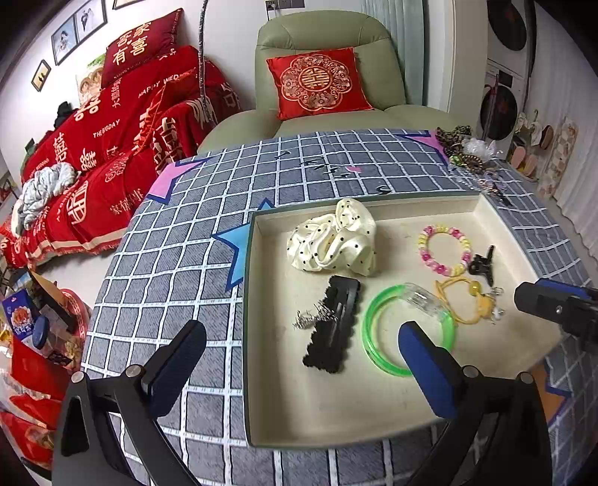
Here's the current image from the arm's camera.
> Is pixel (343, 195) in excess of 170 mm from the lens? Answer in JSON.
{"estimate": true}
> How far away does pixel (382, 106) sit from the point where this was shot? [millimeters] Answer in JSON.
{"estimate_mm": 907}
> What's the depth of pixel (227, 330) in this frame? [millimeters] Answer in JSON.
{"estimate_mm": 189}
